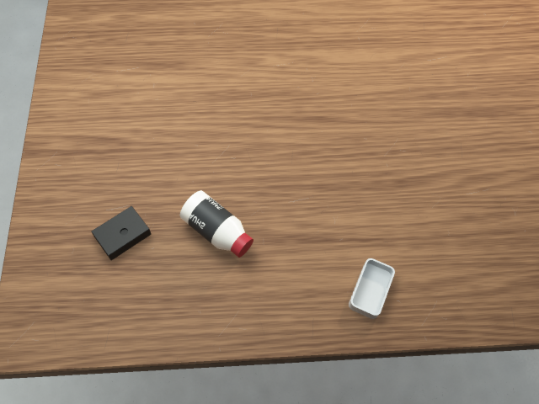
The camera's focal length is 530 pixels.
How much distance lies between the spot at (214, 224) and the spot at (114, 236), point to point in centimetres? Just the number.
13.4

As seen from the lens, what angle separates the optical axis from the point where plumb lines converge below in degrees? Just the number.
29

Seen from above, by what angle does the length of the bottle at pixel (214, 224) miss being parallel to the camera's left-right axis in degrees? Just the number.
40

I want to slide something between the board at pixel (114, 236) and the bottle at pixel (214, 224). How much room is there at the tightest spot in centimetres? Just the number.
4.3

